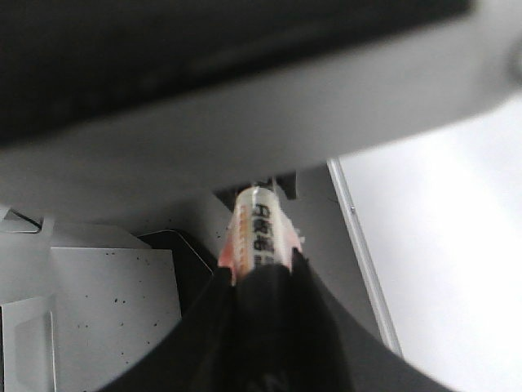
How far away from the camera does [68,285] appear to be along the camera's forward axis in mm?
555

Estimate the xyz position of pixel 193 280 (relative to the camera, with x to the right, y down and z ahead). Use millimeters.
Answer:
(-152, 220, 945)

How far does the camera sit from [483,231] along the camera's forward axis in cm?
31.0

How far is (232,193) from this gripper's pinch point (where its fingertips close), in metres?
0.056

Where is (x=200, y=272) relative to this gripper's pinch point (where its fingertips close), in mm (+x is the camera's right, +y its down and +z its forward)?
(-143, 174, 852)

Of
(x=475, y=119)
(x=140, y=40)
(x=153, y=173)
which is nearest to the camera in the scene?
(x=140, y=40)

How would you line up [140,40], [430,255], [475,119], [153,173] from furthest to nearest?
[430,255], [475,119], [153,173], [140,40]

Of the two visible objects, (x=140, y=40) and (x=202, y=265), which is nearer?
(x=140, y=40)

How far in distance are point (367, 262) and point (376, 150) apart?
0.113m

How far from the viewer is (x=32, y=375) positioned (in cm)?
44.7

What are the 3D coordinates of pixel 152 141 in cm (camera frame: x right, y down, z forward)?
(-2.9, -1.2, 10.8)

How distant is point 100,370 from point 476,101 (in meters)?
0.600

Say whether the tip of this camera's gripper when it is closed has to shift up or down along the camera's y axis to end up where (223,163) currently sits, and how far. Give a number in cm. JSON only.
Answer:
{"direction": "up", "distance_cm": 3.9}

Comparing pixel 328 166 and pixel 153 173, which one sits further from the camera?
pixel 328 166

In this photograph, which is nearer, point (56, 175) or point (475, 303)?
point (56, 175)

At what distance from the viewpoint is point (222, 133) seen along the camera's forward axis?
0.362 ft

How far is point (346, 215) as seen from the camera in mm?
429

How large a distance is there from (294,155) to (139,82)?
5.2 cm

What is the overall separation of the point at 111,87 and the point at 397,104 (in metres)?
0.073

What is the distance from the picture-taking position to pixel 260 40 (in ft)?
0.307

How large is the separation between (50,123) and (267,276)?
0.217 ft

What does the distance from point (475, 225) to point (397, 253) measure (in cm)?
8.1

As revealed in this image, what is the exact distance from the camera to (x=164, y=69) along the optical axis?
9.6cm

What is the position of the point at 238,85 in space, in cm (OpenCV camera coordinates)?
(-0.5, -2.4, 9.6)

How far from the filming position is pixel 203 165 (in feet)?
0.410

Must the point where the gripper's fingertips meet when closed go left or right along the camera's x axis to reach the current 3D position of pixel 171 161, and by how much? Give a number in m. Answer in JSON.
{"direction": "left", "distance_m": 0.029}

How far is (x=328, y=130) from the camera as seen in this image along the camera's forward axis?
11.4cm
